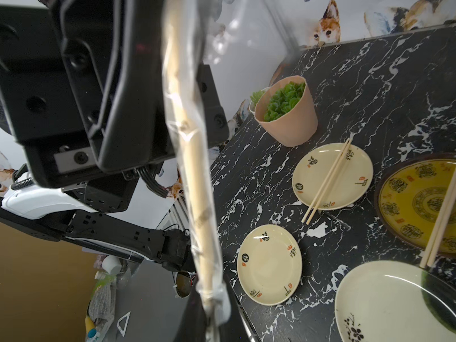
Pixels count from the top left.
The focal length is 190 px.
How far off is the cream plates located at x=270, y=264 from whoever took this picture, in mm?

413 mm.

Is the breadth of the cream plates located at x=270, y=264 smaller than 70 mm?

No.

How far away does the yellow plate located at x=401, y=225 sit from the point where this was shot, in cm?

29.3 cm.

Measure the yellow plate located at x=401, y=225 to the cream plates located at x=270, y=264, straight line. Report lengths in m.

0.233 m.

